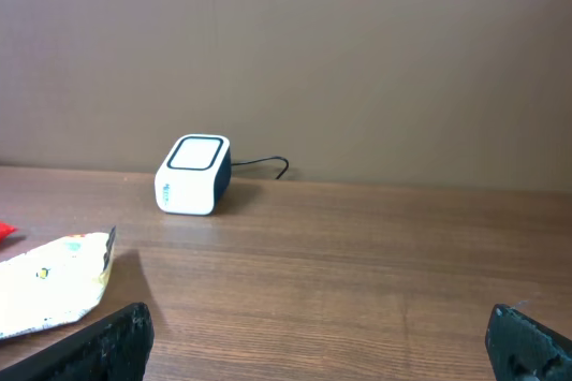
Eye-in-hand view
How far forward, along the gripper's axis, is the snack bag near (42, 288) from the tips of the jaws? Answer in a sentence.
Only counting the approach direction, the snack bag near (42, 288) is forward of the fingertip plane by 7 inches.
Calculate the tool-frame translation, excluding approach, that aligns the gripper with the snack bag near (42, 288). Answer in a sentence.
The alignment correction needed for the snack bag near (42, 288) in the gripper's own frame is 10 inches left and 5 inches down.
